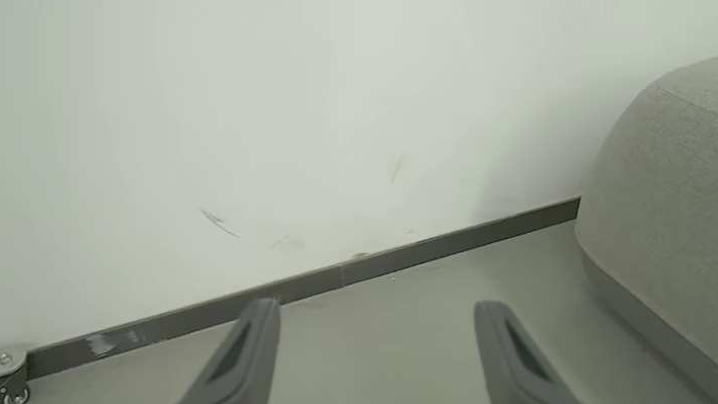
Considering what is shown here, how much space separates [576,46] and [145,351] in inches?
31.27

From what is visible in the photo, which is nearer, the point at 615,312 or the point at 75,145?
the point at 75,145

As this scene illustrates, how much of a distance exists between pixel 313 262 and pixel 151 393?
0.301 metres

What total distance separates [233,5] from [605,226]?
0.522 m

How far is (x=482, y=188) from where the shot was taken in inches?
32.60

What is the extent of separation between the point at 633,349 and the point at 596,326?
0.062m

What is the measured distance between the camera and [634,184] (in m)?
0.570

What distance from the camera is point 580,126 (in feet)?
2.712

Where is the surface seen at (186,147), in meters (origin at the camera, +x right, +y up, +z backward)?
(-0.214, 0.065, -0.643)

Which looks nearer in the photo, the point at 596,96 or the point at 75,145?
the point at 75,145

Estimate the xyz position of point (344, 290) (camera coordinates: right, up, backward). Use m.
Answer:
(-0.023, -0.150, -0.821)

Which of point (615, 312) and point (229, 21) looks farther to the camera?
point (615, 312)

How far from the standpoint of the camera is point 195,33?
592mm

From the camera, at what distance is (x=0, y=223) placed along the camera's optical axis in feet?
1.998

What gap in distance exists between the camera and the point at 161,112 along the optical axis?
0.616m

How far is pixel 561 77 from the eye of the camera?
0.767 meters

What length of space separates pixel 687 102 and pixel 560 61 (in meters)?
0.256

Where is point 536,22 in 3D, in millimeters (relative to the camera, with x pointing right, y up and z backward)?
(247, 247, -711)

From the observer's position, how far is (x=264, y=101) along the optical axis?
649 millimetres

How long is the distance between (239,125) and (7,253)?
33.3cm

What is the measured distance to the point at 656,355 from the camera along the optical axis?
2.123 feet

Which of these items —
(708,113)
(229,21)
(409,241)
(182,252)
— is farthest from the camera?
(409,241)

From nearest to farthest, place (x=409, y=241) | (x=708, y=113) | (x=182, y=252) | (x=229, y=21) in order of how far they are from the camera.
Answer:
(x=708, y=113) < (x=229, y=21) < (x=182, y=252) < (x=409, y=241)
